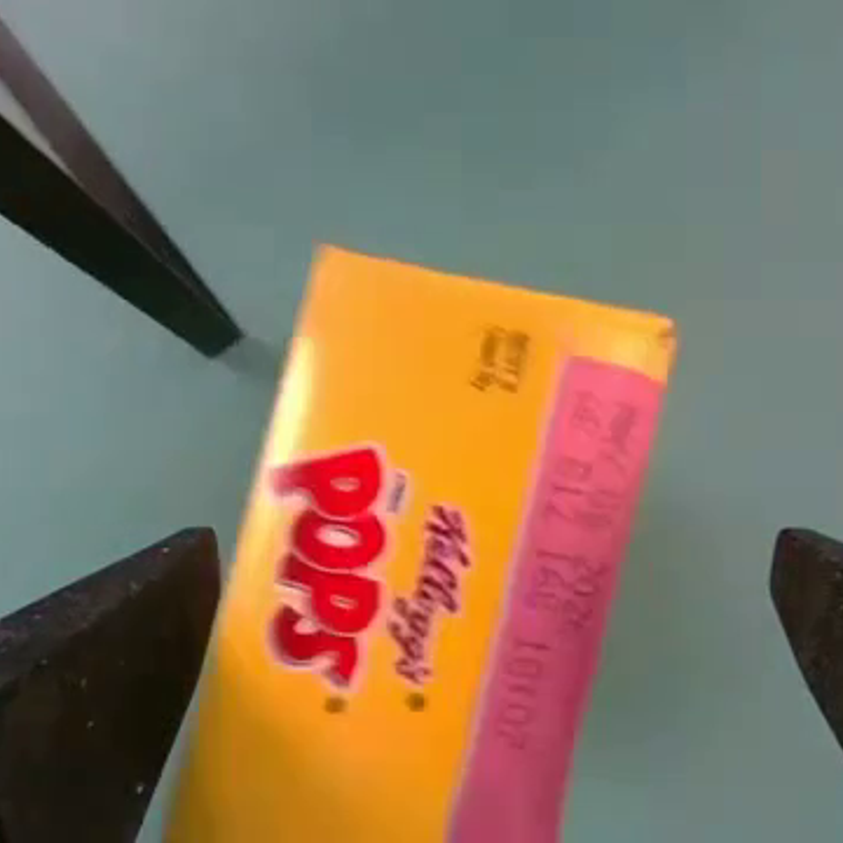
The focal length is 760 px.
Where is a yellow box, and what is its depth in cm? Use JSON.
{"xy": [432, 546], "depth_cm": 7.8}
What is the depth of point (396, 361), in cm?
8.2
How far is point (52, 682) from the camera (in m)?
0.068
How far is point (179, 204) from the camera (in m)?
0.218
